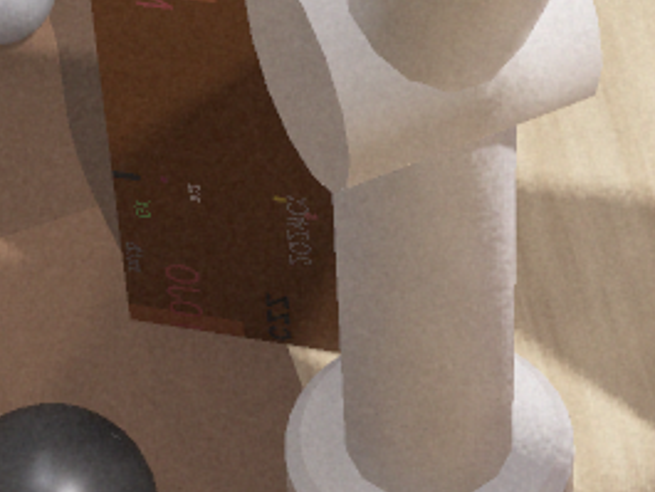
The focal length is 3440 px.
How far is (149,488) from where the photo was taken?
834 millimetres

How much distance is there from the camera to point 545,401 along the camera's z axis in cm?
84.8

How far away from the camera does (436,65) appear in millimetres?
696

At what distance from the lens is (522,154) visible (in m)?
0.95

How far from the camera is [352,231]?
76.4cm

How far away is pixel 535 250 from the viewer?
0.93 metres

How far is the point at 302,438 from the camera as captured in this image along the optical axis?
843 millimetres

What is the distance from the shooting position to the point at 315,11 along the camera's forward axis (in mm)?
702
